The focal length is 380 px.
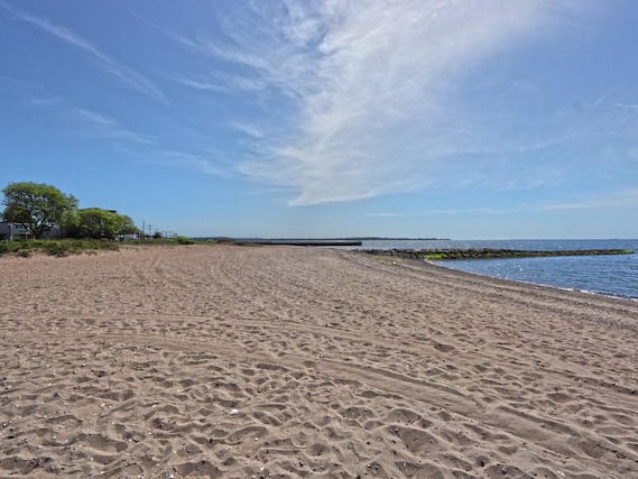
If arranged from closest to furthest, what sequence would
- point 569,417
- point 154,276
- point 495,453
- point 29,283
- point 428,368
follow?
point 495,453 → point 569,417 → point 428,368 → point 29,283 → point 154,276

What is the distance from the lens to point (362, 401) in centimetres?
463

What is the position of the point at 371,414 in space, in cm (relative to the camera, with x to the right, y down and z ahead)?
(59, 199, 430)

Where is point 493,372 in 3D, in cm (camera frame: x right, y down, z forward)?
(262, 201, 576)

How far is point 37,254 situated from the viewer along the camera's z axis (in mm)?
25173

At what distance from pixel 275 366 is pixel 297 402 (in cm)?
122

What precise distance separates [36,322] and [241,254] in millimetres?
29833

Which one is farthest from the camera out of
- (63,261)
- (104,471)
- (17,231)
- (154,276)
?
(17,231)

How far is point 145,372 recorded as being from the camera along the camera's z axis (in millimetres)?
5204

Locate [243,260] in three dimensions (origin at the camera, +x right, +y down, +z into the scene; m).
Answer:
(-5.62, 1.61, 27.74)

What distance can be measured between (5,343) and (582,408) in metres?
8.73

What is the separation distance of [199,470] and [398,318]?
6759 millimetres

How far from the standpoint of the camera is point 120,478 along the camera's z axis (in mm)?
3029

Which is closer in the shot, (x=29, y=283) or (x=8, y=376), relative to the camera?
(x=8, y=376)

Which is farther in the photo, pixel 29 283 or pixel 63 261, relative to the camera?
pixel 63 261

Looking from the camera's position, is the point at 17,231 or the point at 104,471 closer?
the point at 104,471

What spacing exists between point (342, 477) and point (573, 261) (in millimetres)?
51158

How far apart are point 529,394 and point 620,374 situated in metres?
2.12

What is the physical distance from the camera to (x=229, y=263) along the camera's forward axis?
82.4 feet

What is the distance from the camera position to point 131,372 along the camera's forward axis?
5.18 m

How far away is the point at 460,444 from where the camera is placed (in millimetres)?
3765

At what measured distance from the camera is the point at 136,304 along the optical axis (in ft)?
32.9

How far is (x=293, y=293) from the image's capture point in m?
12.7
